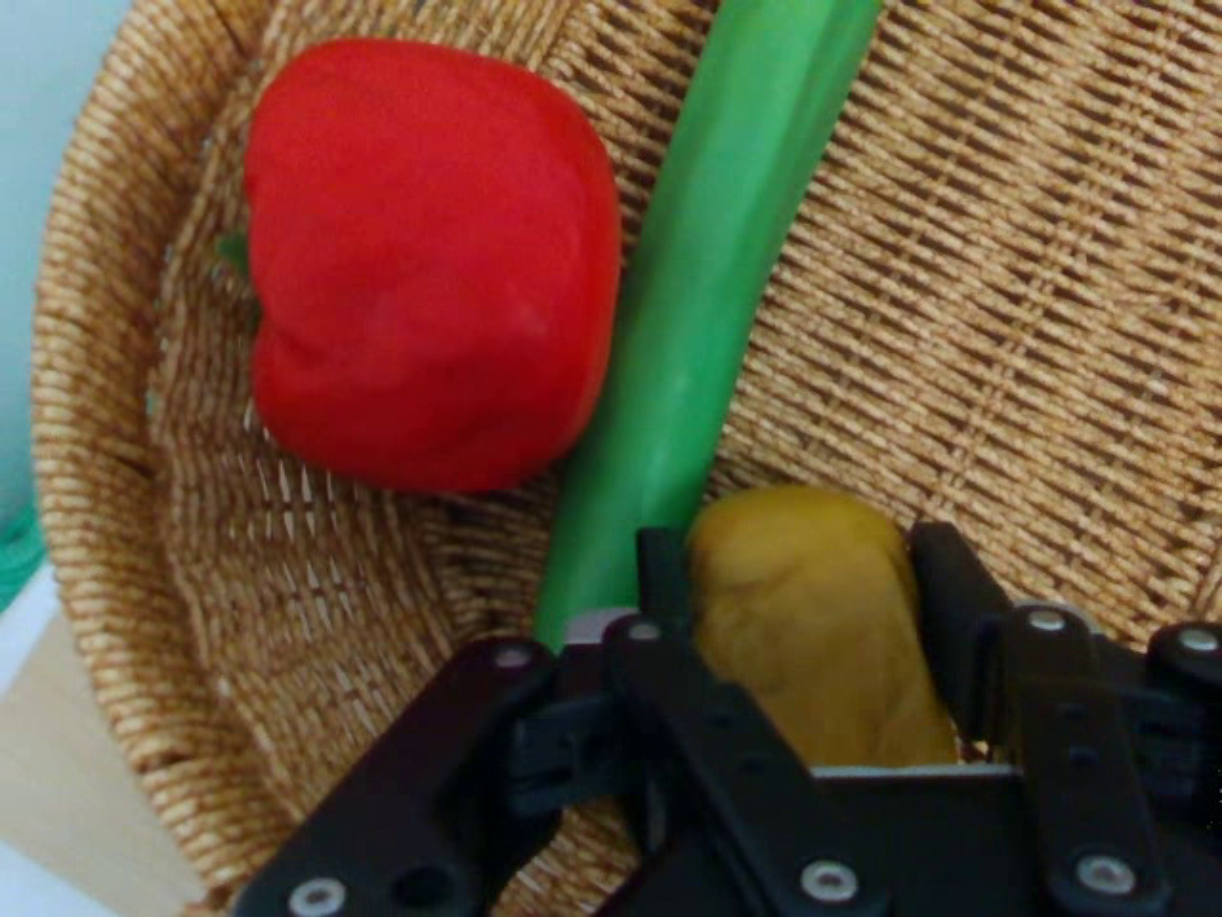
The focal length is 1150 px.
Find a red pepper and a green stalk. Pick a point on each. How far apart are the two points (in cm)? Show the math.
Red pepper: pixel (430, 186), depth ≈ 18.1 cm
Green stalk: pixel (783, 58), depth ≈ 22.8 cm
Gap across the image ≈ 7.2 cm
Depth gap = 22.8 - 18.1 = 4.7 cm
Total distance = √(gap across the image² + depth gap²) = √(7.2² + 4.7²) = 8.6 cm
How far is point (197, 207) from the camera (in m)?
0.21
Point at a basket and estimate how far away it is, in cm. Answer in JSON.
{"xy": [986, 344], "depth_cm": 24.6}
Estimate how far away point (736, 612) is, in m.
0.19
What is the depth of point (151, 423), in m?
0.20
